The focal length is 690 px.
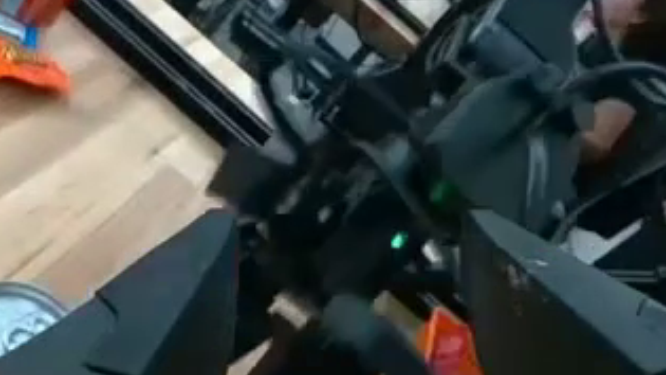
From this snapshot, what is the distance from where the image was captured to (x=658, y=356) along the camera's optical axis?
2.61 inches

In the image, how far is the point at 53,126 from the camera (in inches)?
21.29

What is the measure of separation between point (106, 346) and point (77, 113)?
550 mm

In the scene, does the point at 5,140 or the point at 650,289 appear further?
the point at 650,289

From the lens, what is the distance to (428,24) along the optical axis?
1.790 m

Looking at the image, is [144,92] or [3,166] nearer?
[3,166]

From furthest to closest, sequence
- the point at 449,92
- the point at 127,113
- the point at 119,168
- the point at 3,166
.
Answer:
the point at 127,113 > the point at 119,168 > the point at 3,166 > the point at 449,92

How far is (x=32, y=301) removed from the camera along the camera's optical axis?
26.7 centimetres

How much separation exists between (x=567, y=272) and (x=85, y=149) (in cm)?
51.9

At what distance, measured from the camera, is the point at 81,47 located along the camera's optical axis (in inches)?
25.27

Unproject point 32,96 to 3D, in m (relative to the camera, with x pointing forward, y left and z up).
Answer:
(0.546, 0.248, 0.075)

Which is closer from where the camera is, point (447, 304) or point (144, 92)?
point (144, 92)

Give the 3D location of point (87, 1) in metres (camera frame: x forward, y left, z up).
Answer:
(0.678, 0.253, 0.191)

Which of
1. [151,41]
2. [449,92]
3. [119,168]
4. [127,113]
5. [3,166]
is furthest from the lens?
[151,41]

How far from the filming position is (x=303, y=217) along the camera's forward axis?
320 millimetres

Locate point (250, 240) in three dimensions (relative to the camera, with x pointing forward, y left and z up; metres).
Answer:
(0.326, 0.039, -0.024)

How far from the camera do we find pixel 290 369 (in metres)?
0.321

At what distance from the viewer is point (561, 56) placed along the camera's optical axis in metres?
0.392

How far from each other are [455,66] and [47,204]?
30.3cm

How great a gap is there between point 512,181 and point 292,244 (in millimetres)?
103

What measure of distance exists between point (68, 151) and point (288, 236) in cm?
28.7

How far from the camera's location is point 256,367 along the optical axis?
1.079ft

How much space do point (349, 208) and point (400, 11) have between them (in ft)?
4.844
